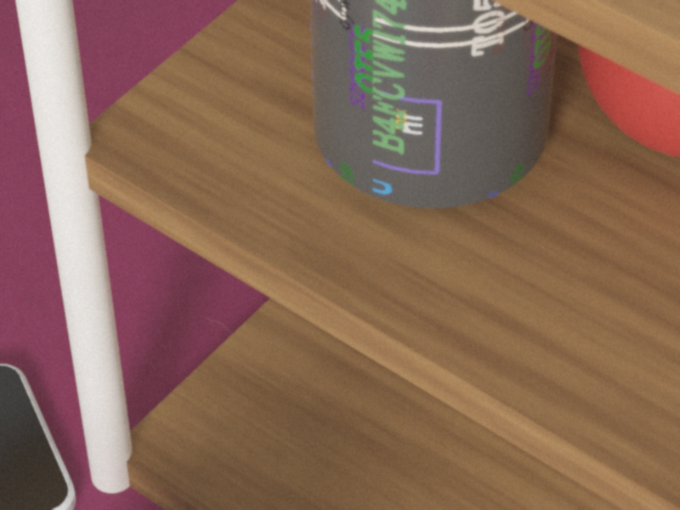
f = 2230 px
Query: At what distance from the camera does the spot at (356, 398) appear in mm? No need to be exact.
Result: 841 millimeters.
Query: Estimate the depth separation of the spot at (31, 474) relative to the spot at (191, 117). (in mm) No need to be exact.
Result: 116 millimeters.
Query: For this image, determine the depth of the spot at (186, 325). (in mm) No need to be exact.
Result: 886 millimeters.
